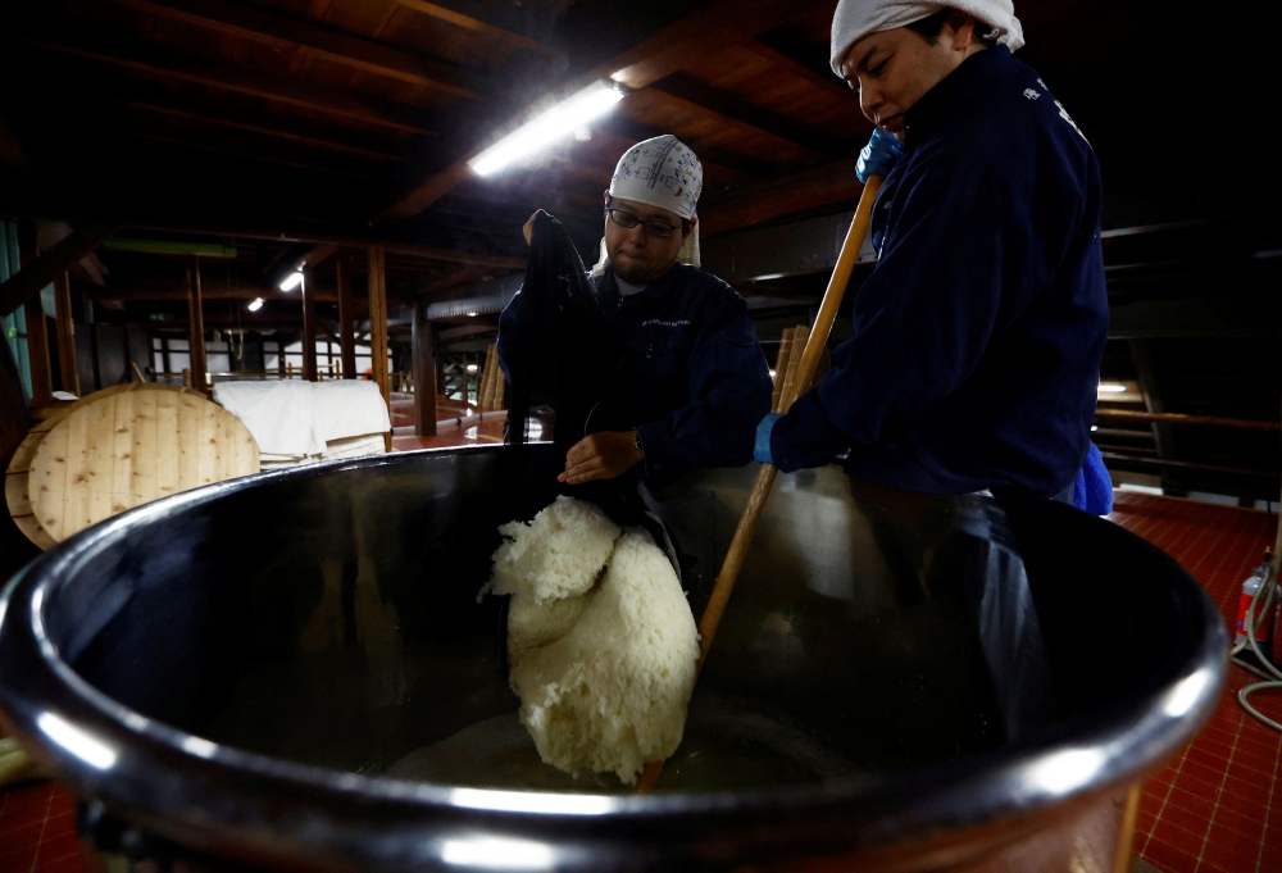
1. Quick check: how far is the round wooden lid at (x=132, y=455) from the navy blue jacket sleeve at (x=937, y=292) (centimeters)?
Around 247.2 centimeters.
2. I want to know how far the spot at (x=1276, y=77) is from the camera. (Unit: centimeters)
222.9 centimeters or so.
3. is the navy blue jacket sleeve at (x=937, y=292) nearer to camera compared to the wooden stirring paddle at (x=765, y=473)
yes
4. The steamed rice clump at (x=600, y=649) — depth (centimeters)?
I'd estimate 113.9 centimeters.
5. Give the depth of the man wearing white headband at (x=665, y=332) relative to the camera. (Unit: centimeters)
143.0 centimeters or so.
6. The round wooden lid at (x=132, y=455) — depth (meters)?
Its depth is about 2.322 meters.
